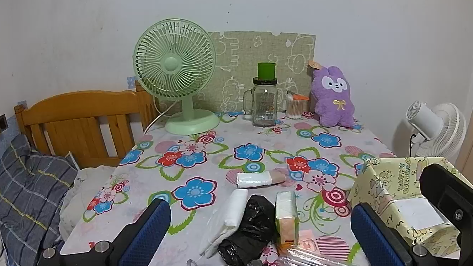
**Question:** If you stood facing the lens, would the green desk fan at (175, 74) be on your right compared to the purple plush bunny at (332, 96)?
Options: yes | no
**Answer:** yes

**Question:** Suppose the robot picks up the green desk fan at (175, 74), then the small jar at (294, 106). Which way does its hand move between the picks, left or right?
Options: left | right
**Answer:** right

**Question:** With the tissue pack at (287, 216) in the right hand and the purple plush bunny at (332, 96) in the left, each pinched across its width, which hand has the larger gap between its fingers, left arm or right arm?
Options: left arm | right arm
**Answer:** left arm

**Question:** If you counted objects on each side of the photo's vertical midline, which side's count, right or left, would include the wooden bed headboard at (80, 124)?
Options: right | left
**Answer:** left

